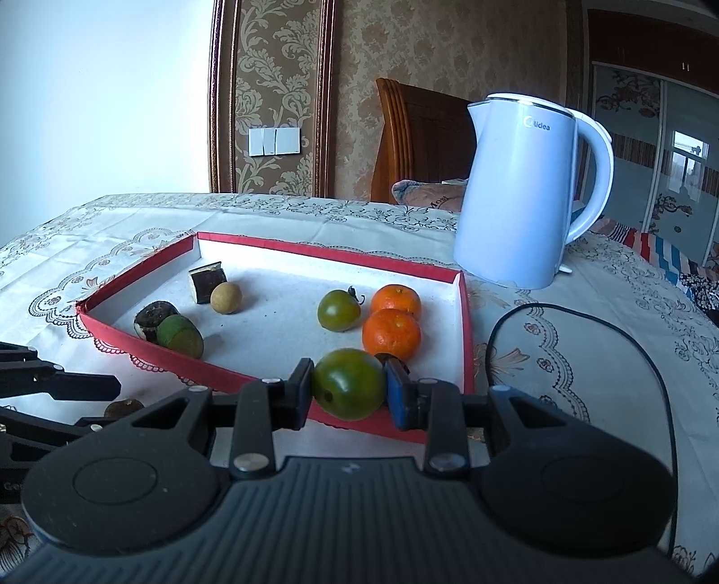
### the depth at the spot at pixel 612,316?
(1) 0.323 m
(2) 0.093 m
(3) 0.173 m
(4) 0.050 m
1

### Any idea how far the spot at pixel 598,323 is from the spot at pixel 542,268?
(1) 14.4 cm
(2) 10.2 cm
2

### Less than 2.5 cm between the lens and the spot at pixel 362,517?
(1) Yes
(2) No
2

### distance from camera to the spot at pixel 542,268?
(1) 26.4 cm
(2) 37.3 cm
2

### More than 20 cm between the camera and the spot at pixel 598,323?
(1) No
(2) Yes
2

